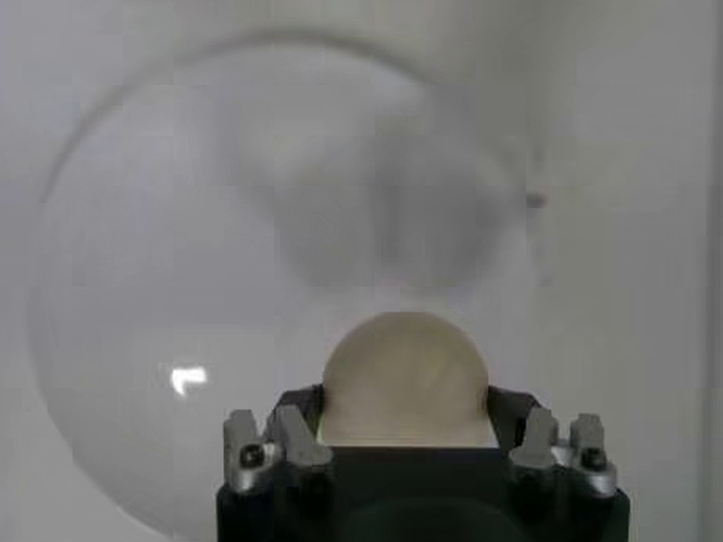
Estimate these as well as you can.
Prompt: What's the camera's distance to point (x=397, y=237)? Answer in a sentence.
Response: The range from the camera to point (x=397, y=237) is 35 centimeters.

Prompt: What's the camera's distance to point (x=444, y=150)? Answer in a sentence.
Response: The range from the camera to point (x=444, y=150) is 36 centimeters.

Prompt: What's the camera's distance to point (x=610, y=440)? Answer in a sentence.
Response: The range from the camera to point (x=610, y=440) is 39 centimeters.

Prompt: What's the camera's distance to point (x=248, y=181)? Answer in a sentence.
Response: The range from the camera to point (x=248, y=181) is 34 centimeters.

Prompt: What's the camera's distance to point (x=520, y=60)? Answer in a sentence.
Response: The range from the camera to point (x=520, y=60) is 37 centimeters.

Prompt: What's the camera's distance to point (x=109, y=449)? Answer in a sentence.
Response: The range from the camera to point (x=109, y=449) is 34 centimeters.

